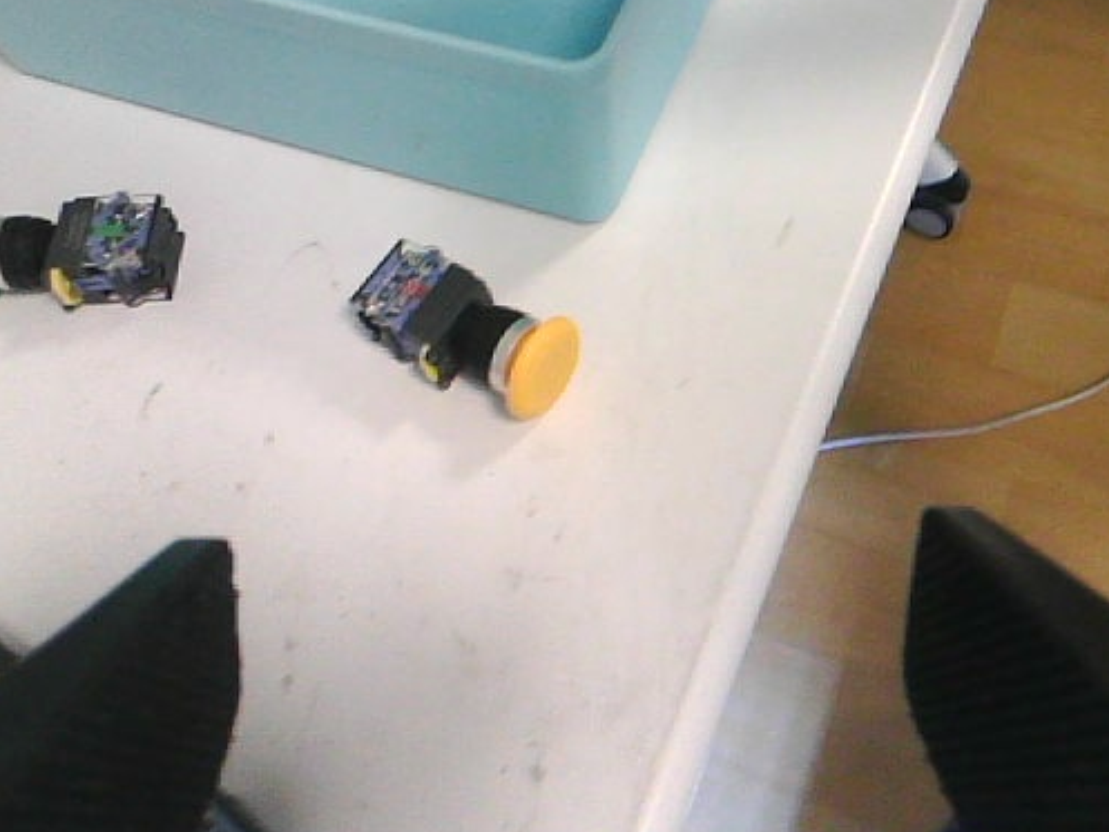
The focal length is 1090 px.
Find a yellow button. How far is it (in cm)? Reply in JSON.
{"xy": [545, 355], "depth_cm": 36.7}
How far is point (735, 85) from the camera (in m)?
0.463
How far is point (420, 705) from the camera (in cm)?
34.0
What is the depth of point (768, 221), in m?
0.427
